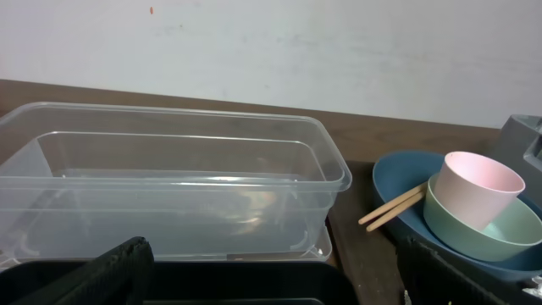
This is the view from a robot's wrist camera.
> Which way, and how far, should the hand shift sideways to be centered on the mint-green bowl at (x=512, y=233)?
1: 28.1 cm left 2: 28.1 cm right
2
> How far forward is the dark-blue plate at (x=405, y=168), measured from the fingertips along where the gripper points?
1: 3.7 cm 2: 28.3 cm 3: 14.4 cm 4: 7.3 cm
2
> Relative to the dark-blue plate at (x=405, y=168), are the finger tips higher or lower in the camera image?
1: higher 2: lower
2
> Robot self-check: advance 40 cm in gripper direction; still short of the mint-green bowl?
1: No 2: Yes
1
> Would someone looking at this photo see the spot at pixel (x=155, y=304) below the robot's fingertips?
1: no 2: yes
2
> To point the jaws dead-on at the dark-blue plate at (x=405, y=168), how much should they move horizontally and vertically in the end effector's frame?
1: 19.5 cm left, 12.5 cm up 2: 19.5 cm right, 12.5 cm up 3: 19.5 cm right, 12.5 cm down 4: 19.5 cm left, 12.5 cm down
3
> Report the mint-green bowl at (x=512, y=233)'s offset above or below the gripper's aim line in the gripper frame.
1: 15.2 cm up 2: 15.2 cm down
2
